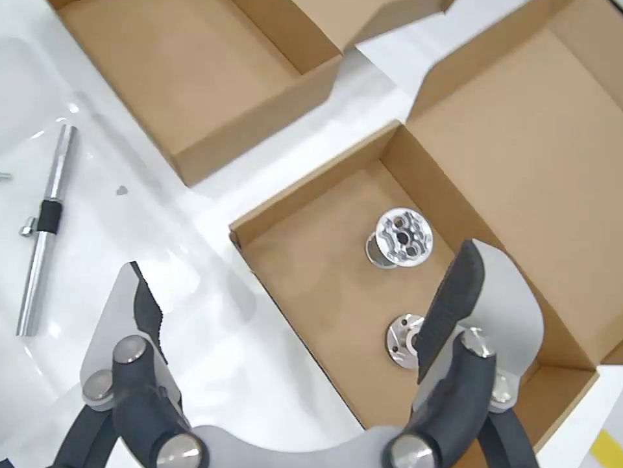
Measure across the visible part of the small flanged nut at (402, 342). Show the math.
True span ≈ 5.1 cm
Edge pixels: (399, 366), (406, 314)
Span in the image = √((406 − 399)² + (366 − 314)²) = 52 px
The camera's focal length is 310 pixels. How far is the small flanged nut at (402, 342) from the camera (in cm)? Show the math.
Depth = focal length × true span ÷ span in the image = 310 × 5.1 ÷ 52 = 30.4 cm
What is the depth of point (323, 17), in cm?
36.0
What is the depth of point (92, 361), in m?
0.08
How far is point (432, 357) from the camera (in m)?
0.09
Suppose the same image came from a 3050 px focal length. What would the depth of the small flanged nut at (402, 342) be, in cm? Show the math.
Depth = focal length × true span ÷ span in the image = 3050 × 5.1 ÷ 52 = 299.1 cm
